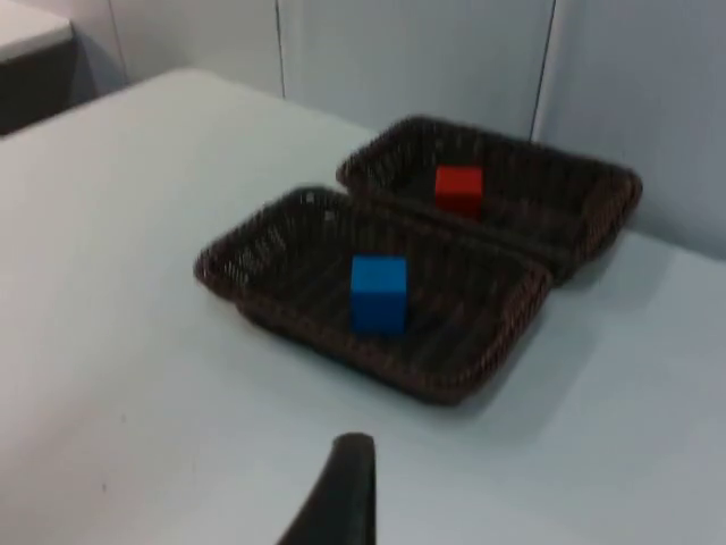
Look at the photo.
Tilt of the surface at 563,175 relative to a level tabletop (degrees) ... 73 degrees
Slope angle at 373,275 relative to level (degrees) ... 0 degrees
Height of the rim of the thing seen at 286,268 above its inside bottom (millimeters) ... 48 millimetres
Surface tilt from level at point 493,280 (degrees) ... 70 degrees
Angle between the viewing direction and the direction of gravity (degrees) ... 52 degrees
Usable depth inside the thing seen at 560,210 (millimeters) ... 57 millimetres
